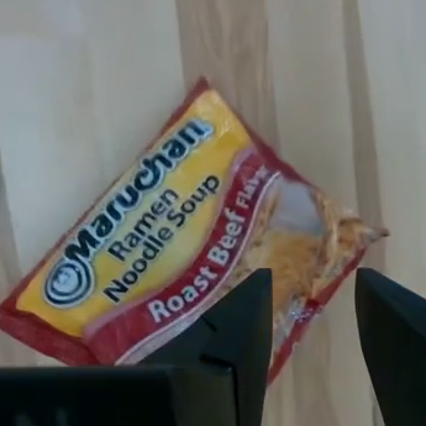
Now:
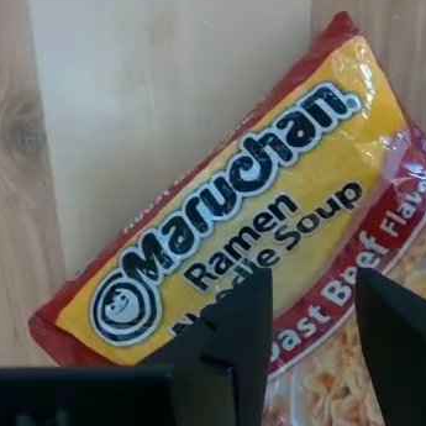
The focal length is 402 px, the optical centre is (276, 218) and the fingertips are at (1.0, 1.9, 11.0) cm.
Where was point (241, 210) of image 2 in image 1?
[142, 202]
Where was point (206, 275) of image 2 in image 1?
[123, 250]
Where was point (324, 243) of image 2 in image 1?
[202, 220]
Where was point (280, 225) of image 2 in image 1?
[169, 209]
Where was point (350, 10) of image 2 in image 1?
[207, 75]
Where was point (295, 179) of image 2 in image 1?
[175, 178]
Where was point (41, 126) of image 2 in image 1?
out of view
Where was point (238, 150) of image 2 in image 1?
[139, 166]
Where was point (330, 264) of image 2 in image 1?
[209, 235]
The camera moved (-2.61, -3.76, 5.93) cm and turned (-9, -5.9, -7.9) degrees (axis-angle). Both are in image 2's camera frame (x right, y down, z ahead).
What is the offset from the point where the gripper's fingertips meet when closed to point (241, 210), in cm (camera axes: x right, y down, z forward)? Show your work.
Match in image 1: (142, 202)
Lens distortion: small
With the camera's turn undone = (142, 202) rotated by (9, 5.9, 7.9) degrees = (192, 124)
Disparity in y = 124 − 210 = -86 px
Pixels from centre = 124 − 218 = -94 px
Depth = (focal length × move down − pixels from centre × move ahead) / disparity = (402 × (-3.76) − (-94) × 5.93) / (-86) = (-1511.52 − (-557.42)) / (-86) = -954.1 / (-86) = 11.1 cm
Right of the camera = (x − centre x) × depth / focal length = (241 − 276) × 11.1 / 402 = -1.0 cm
Down from the camera = (y − centre y) × depth / focal length = (210 − 218) × 11.1 / 402 = -0.2 cm
Offset = (right, down, depth) − fingertips = (-1.0, -0.2, 11.1) − (1.0, 1.9, 11.0) = (-2.0, -2.1, 0.1) cm
Between the fingers? no
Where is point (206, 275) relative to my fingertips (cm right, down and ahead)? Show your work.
Match in image 1: (123, 250)
Lens distortion: small
With the camera's turn undone = (123, 250) rotated by (9, 5.9, 7.9) degrees = (170, 169)
Disparity in y = 169 − 275 = -106 px
Pixels from centre = 169 − 218 = -49 px
Depth = (focal length × move down − pixels from centre × move ahead) / disparity = (402 × (-3.76) − (-49) × 5.93) / (-106) = (-1511.52 − (-290.57)) / (-106) = -1220.95 / (-106) = 11.5 cm
Right of the camera = (x − centre x) × depth / focal length = (206 − 276) × 11.5 / 402 = -2.0 cm
Down from the camera = (y − centre y) × depth / focal length = (275 − 218) × 11.5 / 402 = 1.6 cm
Offset = (right, down, depth) − fingertips = (-2.0, 1.6, 11.5) − (1.0, 1.9, 11.0) = (-3.0, -0.3, 0.5) cm
Between the fingers? maybe
